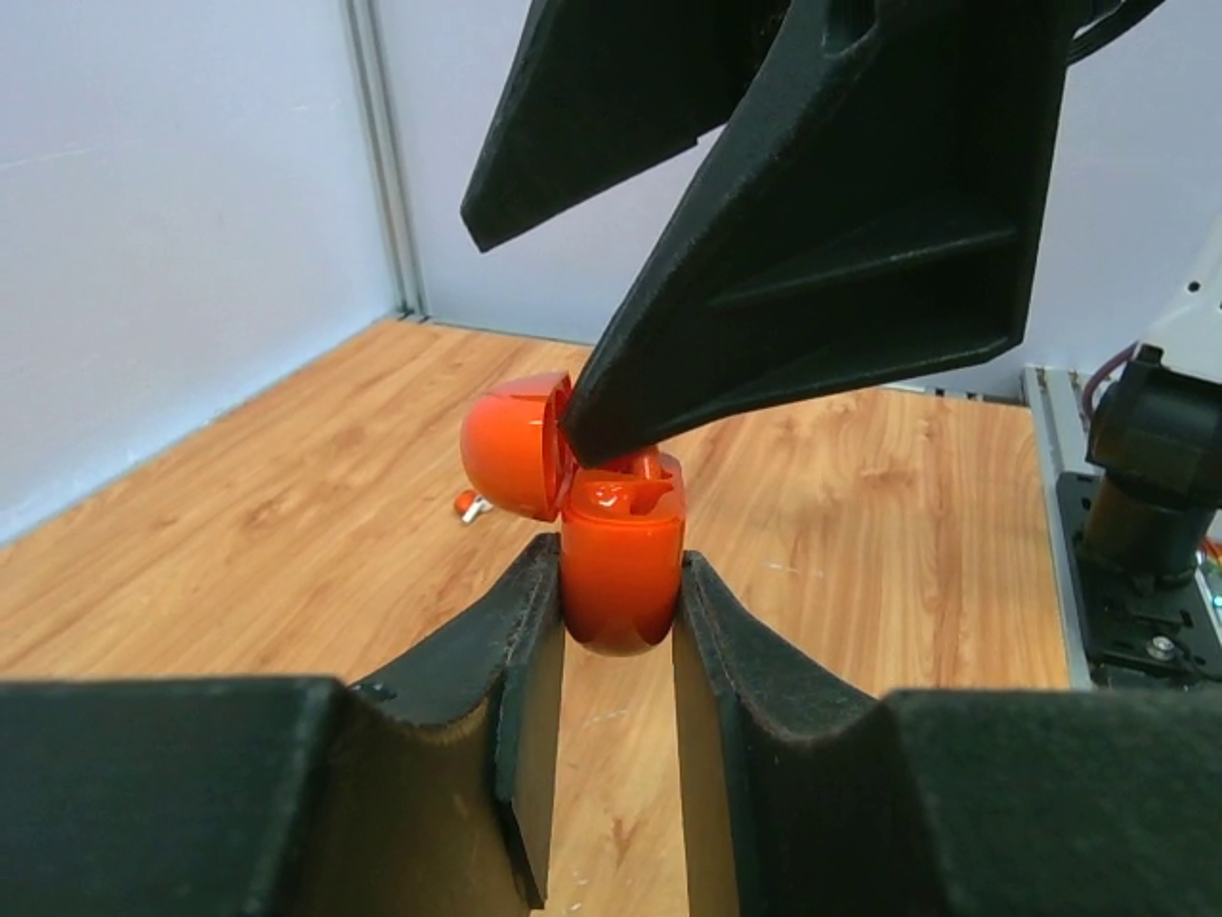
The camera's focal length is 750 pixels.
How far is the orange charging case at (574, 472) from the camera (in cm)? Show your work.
Actual span ≈ 4.7 cm
Edges: (514, 381), (671, 619)
Apparent span = √((671 − 514)² + (619 − 381)²) = 285 px
Distance = focal length × actual span ÷ apparent span = 750 × 4.7 ÷ 285 = 12.4 cm
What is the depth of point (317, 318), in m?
0.837
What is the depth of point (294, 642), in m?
0.451
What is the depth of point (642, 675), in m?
0.425
